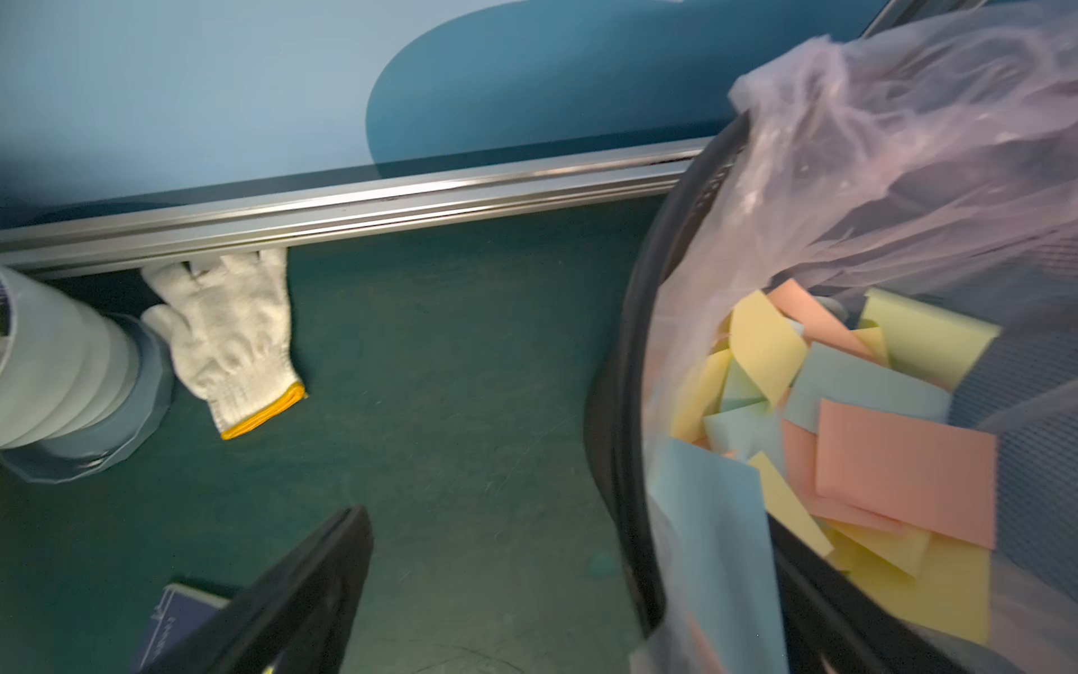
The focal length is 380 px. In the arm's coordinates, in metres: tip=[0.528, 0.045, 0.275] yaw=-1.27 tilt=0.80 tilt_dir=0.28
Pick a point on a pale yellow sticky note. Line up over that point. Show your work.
Pale yellow sticky note: pixel (769, 349)
Going straight down, the gripper lands at: (535, 489)
Error right in the image ≈ 0.134 m
Error up in the image ≈ 0.081 m
Image right, in the arm's axes = (cos(yaw), sin(yaw)) = (cos(-1.27), sin(-1.27)) = (0.296, -0.955)
Image up, in the arm's axes = (-sin(yaw), cos(yaw)) = (0.955, 0.296)
Move = error right × image right + error up × image up = 0.134 × (0.296, -0.955) + 0.081 × (0.955, 0.296) = (0.117, -0.104) m
Target = tip + move = (0.528, 0.045) + (0.117, -0.104) = (0.645, -0.059) m
Length of the move = √(0.117² + (-0.104)²) = 0.157 m
Already lined up (within 0.02 m)? 0.157 ≥ 0.02, so no
